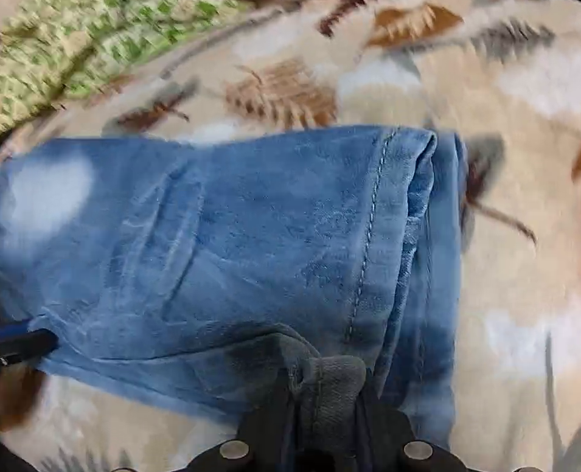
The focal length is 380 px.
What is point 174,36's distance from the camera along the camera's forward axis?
0.54 m

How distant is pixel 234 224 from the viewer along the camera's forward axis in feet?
0.56

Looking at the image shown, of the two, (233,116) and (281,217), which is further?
(233,116)

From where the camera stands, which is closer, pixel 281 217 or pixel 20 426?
pixel 281 217

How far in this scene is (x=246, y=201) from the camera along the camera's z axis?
6.78 inches

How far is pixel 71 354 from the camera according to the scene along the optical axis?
0.19 m

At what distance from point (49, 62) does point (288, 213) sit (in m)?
0.65

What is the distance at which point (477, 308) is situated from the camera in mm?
155

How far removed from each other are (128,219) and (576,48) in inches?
16.21

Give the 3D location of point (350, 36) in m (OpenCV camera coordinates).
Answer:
(0.061, -0.219, 0.364)

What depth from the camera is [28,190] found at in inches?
11.54

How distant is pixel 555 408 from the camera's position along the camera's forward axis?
11.5cm

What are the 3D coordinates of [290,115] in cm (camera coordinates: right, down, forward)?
(-0.1, -9.7, 29.2)

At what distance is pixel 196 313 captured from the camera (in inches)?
5.84

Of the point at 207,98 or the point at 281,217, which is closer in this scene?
the point at 281,217

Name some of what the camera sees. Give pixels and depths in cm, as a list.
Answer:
- blanket (527,106): 22.6 cm
- jeans (223,252): 16.4 cm
- green patterned cloth (83,27): 50.9 cm

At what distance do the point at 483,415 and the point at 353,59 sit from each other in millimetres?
320

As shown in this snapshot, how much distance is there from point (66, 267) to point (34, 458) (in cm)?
14.8
